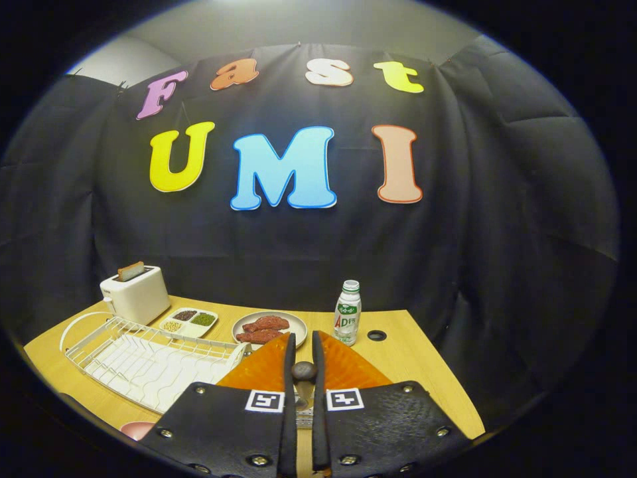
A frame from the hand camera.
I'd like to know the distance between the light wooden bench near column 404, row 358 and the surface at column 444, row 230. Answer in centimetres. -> approx. 50.9 cm
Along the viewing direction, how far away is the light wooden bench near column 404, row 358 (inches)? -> approx. 16.3 in
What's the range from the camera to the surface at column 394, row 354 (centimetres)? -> approx. 43.8 cm
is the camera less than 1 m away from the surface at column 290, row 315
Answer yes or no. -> yes
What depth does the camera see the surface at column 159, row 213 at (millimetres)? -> approx. 674 mm
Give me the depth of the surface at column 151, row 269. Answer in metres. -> approx. 0.557 m
